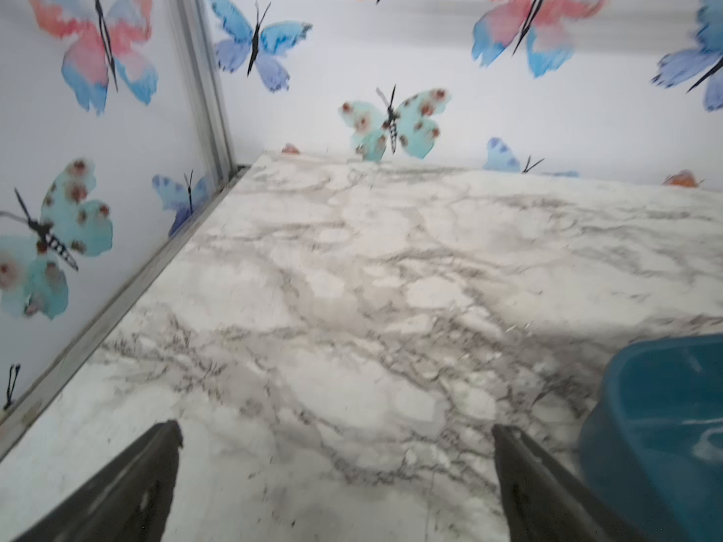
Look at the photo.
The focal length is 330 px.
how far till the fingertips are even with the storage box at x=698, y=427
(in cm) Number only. 7.5
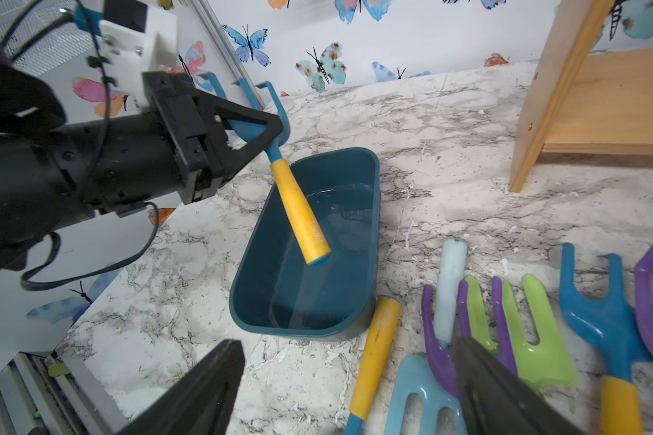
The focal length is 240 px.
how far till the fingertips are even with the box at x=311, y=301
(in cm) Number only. 16.6
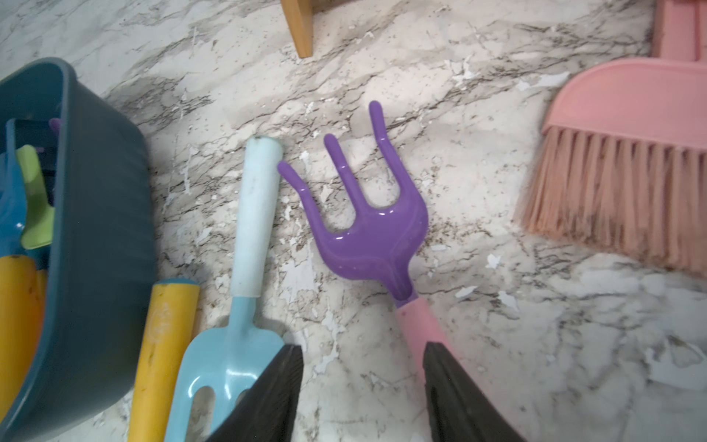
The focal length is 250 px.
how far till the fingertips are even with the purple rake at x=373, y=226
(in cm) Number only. 7.3
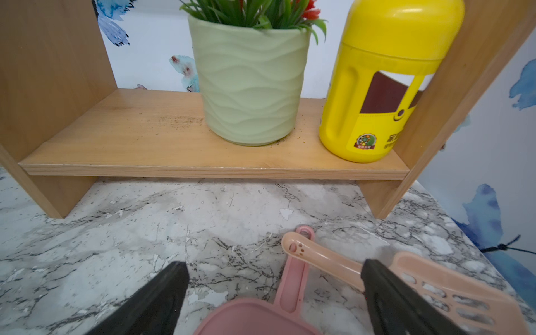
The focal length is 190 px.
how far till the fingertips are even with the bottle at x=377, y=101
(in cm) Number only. 8.6
